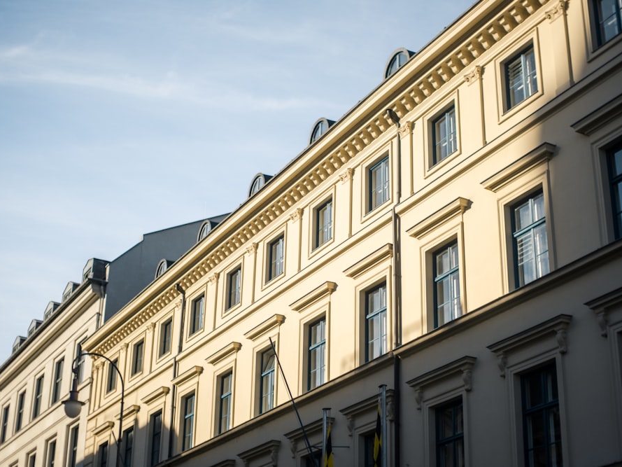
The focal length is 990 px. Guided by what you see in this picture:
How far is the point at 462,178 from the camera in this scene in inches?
938

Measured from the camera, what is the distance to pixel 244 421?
31.0m

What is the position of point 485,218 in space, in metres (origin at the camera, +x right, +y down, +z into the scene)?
(4.00, -0.34, 22.60)

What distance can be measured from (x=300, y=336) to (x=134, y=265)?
901 inches

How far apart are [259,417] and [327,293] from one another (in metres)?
4.56

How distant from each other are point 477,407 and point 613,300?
4245mm

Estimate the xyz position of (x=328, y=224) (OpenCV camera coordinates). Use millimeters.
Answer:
(525, -273, 29699)

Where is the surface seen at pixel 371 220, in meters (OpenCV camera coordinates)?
(1.67, -0.37, 27.17)

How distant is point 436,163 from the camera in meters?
25.5

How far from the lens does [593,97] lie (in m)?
20.4

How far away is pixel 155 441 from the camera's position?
37625 mm

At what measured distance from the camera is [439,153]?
25.5 meters

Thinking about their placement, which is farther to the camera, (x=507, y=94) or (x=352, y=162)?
(x=352, y=162)

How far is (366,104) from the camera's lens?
27689 millimetres

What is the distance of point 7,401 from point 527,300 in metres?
45.5

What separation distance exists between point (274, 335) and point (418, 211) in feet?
24.8

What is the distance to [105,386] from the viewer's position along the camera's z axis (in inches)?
1731

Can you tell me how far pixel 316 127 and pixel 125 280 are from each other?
2059 cm

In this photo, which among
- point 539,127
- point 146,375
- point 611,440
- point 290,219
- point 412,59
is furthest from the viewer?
point 146,375

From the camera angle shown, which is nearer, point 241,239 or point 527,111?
point 527,111

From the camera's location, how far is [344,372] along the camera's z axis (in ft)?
86.3

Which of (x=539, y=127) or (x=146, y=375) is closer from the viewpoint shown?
(x=539, y=127)

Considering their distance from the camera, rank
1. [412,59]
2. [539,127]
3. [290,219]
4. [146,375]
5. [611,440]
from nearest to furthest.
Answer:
1. [611,440]
2. [539,127]
3. [412,59]
4. [290,219]
5. [146,375]
